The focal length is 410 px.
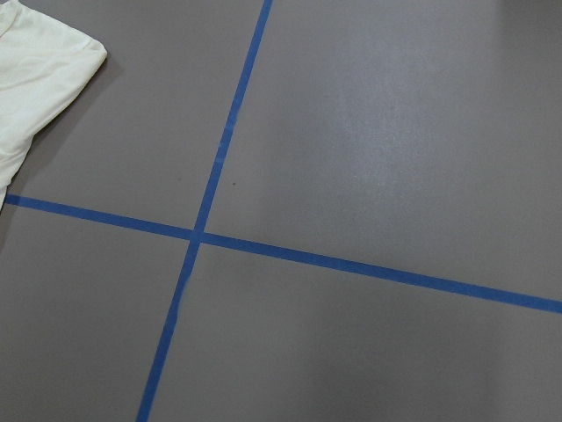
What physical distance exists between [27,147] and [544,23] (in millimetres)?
549

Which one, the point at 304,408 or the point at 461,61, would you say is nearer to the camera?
the point at 304,408

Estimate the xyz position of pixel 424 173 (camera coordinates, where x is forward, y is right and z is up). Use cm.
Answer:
(37.6, 13.2, 3.3)

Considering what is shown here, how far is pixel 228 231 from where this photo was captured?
0.37 metres

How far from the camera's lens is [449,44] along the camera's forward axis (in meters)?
0.42

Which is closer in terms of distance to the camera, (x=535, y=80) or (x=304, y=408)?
(x=304, y=408)

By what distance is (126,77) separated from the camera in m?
0.44

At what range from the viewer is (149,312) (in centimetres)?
35.4

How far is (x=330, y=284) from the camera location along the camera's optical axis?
1.147ft

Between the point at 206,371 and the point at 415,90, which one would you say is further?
the point at 415,90

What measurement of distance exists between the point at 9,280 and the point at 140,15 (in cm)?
31.6

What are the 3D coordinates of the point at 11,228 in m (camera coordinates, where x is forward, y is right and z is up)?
(0.390, -0.261, -0.018)

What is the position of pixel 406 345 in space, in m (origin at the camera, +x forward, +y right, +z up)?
(0.329, 0.100, -0.110)

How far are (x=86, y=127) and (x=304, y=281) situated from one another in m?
0.28

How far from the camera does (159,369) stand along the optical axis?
0.34 meters

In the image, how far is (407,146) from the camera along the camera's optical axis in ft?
1.27

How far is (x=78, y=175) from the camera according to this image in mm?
404

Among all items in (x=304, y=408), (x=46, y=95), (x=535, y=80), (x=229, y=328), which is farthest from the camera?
(x=46, y=95)

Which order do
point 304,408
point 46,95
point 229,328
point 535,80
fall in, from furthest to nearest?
1. point 46,95
2. point 535,80
3. point 229,328
4. point 304,408

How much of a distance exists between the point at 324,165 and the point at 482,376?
0.720 ft

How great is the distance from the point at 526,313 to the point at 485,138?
0.16 metres

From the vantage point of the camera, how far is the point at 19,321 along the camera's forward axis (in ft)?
1.18

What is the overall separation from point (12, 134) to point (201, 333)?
0.28 metres
